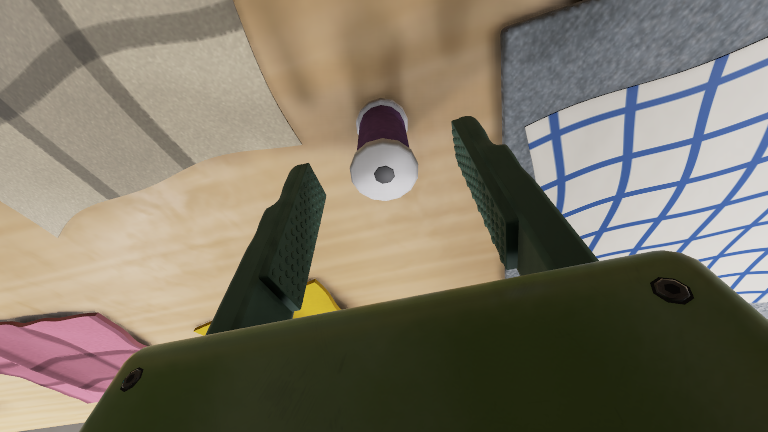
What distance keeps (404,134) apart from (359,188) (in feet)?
0.13

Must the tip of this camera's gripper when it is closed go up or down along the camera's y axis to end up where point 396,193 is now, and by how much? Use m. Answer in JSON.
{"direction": "down", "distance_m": 0.020}

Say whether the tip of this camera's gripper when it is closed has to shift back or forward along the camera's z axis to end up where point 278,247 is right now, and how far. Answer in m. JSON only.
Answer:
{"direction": "back", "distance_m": 0.049}

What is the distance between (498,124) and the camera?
0.18 meters

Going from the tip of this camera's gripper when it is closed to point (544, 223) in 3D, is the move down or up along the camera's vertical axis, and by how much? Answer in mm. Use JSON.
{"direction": "down", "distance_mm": 33}

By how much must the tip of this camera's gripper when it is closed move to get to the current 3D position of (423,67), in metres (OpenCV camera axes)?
(0.023, -0.052, 0.011)

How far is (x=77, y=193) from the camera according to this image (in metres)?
0.20

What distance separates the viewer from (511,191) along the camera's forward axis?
0.08 m

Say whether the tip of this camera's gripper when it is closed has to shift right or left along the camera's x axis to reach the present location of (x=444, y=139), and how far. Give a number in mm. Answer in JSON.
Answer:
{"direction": "right", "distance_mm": 41}

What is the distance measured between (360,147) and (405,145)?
0.02 metres

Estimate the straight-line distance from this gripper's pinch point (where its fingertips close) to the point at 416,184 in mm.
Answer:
68

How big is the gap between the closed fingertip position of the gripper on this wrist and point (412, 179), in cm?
2.3

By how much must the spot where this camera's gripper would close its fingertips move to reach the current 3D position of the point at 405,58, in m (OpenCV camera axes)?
(0.012, -0.055, 0.008)

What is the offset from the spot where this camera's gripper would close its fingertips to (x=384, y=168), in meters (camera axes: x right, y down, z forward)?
(0.001, 0.010, -0.016)

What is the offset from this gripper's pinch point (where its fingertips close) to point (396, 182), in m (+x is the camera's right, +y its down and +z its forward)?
(0.007, 0.015, -0.010)

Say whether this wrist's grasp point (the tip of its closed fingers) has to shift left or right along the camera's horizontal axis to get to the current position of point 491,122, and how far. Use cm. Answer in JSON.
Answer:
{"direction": "right", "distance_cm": 7.0}

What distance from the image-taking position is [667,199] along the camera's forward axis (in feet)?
0.69

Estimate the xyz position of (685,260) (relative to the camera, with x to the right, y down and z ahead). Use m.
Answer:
(0.045, 0.007, 0.041)

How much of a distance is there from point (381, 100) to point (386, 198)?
6.3 centimetres

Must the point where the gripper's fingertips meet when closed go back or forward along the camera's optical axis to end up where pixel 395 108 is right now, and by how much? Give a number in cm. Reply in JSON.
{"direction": "forward", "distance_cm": 2.1}
